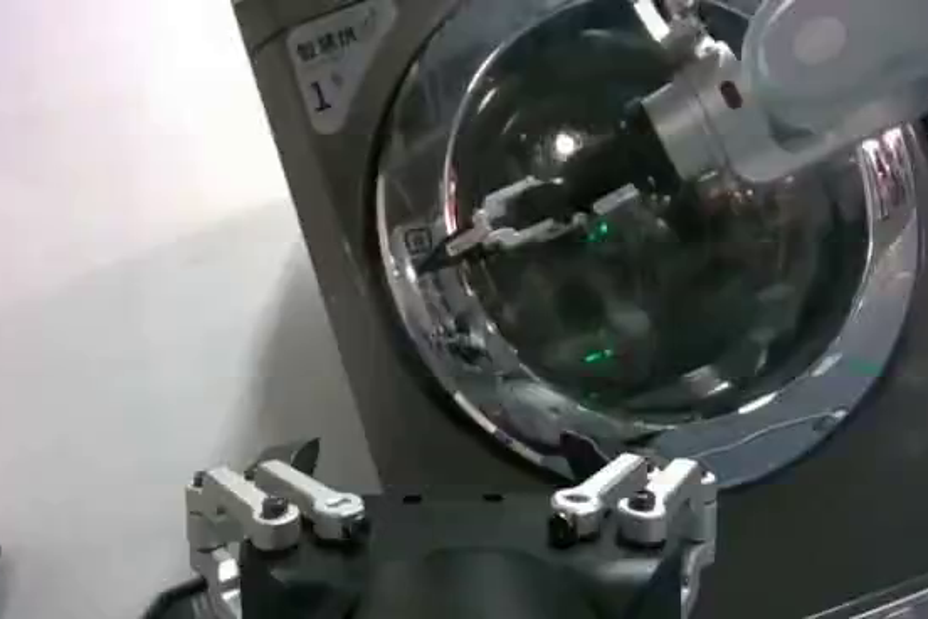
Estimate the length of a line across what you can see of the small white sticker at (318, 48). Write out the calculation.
Actual size ≈ 9.8 cm
Edges: (289, 34), (366, 72)
Size in the image = √((366 − 289)² + (72 − 34)²) = 86 px
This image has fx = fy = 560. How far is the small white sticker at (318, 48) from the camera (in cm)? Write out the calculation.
Distance = focal length × actual size ÷ size in the image = 560 × 9.8 ÷ 86 = 63.8 cm
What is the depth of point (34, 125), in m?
1.539
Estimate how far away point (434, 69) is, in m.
0.548
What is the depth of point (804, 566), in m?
0.537
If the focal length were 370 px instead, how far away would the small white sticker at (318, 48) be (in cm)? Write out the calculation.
Distance = focal length × actual size ÷ size in the image = 370 × 9.8 ÷ 86 = 42.2 cm
